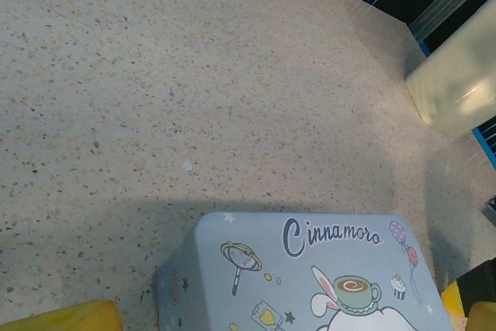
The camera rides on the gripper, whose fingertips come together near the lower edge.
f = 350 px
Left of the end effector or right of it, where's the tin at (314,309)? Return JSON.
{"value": "right"}
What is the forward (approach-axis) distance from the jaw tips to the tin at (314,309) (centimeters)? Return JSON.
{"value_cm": 6.5}
